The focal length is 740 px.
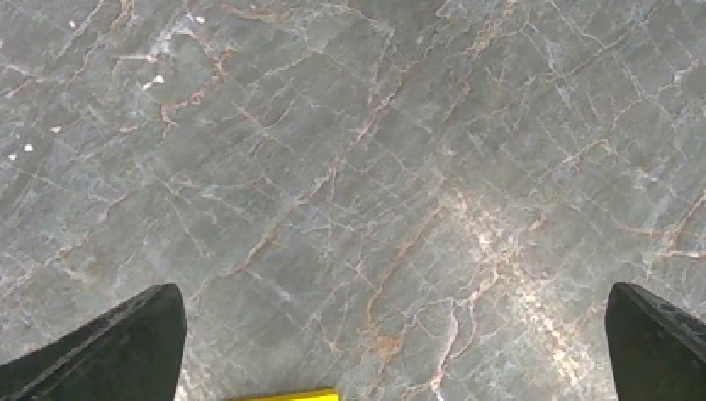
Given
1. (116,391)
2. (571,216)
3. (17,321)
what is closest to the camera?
(116,391)

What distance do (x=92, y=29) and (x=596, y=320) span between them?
0.846 ft

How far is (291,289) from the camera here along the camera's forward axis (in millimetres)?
322

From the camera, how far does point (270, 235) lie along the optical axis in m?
0.323

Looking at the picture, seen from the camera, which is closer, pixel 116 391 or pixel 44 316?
pixel 116 391

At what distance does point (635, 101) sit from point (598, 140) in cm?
2.7

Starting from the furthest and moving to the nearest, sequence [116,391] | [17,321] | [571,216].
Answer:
1. [571,216]
2. [17,321]
3. [116,391]

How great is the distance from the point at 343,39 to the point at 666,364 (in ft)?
0.799

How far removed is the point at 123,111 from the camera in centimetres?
32.0

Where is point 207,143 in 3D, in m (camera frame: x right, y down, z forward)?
(-0.062, -0.025, 0.323)

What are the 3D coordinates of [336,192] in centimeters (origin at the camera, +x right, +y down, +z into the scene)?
(-0.6, -0.3, 32.6)

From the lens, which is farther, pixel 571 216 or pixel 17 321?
pixel 571 216

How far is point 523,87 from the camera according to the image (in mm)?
335

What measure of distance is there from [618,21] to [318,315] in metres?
0.196

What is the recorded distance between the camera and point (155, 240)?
1.047ft

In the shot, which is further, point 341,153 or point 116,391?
point 341,153

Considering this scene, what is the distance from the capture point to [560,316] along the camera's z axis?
0.331 m

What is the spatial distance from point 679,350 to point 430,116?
0.764ft

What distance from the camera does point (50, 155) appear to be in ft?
1.041

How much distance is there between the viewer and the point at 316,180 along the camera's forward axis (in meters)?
0.325

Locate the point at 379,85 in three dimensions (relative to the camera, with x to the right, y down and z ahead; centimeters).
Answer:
(1.2, -5.1, 33.0)

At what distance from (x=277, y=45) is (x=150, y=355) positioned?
218 millimetres

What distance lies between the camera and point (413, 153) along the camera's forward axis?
1.081ft
